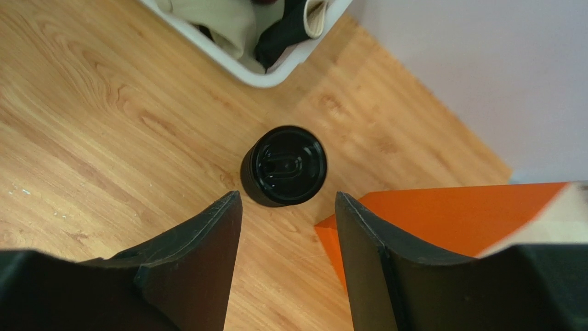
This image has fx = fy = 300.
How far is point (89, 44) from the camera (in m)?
0.37
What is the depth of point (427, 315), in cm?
5.6
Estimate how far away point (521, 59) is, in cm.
39.3
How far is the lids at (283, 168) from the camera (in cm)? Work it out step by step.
True size ≈ 8.9 cm
Edge pixels: (257, 141), (312, 197)
Apparent size = √((312 - 257)² + (197 - 141)²) = 78 px
Distance from the camera = focal length · true size / apparent size = 300 · 8.9 / 78 = 34.2 cm
